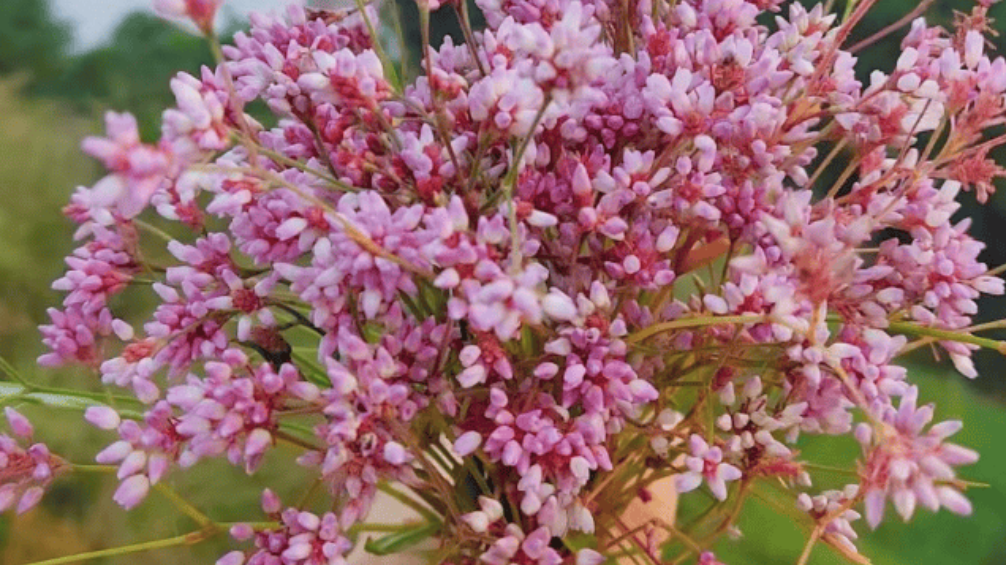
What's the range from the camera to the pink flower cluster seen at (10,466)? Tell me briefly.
Depth: 9.2 inches.
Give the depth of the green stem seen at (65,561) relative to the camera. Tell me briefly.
I'd estimate 10.0 inches.
